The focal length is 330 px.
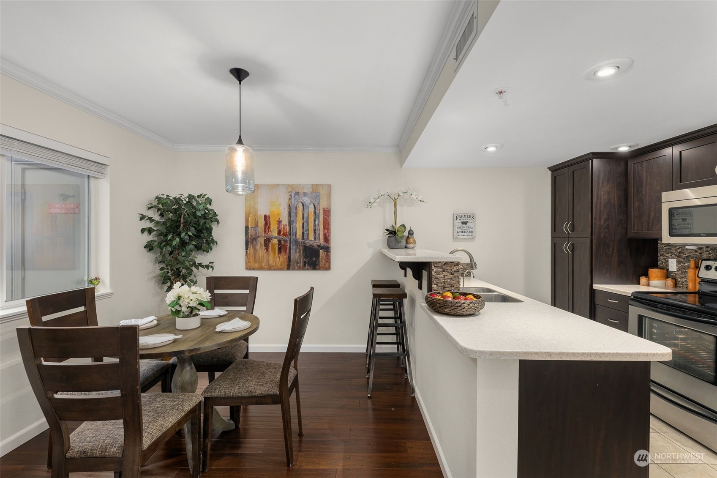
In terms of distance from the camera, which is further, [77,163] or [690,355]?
[77,163]

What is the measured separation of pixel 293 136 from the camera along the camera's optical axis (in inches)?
138

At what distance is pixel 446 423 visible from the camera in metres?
1.81

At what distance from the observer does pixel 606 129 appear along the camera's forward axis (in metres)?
2.46

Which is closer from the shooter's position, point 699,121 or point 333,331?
point 699,121

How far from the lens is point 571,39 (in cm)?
133

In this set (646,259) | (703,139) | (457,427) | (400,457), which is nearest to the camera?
(457,427)

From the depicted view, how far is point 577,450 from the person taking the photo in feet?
4.09

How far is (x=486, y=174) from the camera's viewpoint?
3877 millimetres

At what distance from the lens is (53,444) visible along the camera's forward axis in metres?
1.35

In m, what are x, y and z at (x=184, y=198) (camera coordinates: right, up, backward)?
(-1.97, 0.45, -3.73)

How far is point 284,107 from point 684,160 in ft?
10.6

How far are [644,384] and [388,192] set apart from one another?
296cm

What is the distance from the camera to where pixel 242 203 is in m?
3.90

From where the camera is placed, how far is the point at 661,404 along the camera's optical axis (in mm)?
2439

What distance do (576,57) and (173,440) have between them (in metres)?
3.19

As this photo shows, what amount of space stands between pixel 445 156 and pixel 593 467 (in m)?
2.68

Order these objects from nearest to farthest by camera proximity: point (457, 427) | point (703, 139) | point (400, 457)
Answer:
point (457, 427) < point (400, 457) < point (703, 139)

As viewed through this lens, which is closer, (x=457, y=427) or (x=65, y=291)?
(x=457, y=427)

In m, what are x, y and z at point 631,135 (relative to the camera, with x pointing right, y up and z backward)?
(2.16, 0.82, -2.61)

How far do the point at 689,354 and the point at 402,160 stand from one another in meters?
2.87

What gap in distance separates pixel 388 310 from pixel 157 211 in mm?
2680

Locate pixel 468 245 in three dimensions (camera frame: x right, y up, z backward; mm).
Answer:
(1301, -75, -3889)
